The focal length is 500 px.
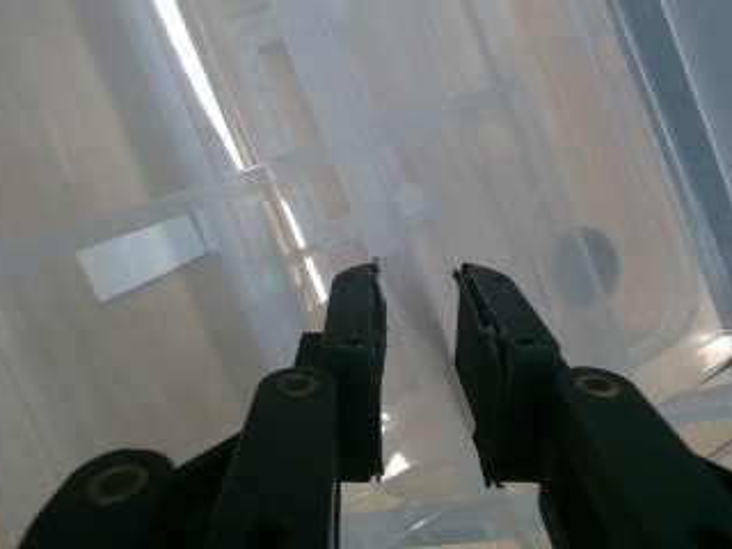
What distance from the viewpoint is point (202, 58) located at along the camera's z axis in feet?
0.82

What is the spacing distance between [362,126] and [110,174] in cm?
12.8

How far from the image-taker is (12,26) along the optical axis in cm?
22.7

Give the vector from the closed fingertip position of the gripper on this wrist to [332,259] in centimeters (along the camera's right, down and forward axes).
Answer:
(-2.8, -1.4, 14.6)

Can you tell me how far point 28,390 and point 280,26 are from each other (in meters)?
0.21

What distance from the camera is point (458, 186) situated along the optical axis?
0.29 metres

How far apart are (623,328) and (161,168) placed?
28.7 cm

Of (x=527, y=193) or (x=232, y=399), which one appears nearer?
(x=232, y=399)

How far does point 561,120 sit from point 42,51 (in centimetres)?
28.6

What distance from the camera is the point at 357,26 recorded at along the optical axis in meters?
0.28

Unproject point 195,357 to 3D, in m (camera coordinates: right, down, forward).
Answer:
(-0.081, 0.040, 0.239)

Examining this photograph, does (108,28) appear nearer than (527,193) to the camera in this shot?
Yes

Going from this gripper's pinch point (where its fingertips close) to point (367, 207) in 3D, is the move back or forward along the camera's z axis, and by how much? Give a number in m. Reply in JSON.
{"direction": "forward", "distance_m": 0.155}

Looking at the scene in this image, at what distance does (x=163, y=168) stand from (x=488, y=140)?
18.2 centimetres

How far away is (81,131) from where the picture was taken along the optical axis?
9.20 inches

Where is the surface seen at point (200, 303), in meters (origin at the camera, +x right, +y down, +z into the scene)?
(-0.080, 0.014, 0.242)

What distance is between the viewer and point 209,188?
247 millimetres

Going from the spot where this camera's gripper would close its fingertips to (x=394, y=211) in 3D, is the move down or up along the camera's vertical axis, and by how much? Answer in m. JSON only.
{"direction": "up", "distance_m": 0.041}

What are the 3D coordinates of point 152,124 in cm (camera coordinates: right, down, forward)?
(-10.4, -7.3, 24.3)

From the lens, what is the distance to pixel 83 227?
0.23 m

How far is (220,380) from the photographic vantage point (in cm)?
24.1

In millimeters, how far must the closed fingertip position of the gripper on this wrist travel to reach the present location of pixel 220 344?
156

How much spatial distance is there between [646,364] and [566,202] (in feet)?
0.39

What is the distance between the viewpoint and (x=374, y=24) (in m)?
0.28

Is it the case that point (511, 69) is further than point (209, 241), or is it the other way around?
point (511, 69)
